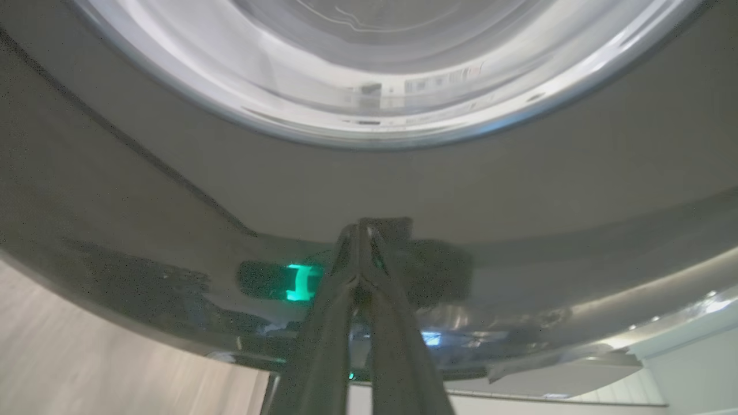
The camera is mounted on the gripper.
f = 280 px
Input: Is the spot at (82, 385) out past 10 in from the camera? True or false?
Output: True.
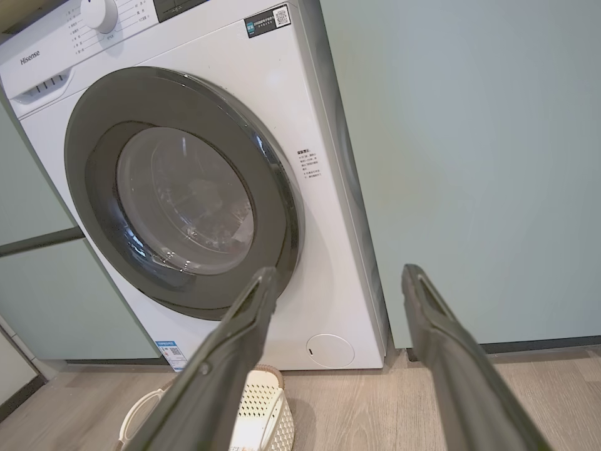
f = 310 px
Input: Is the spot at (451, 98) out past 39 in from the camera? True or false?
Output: False.
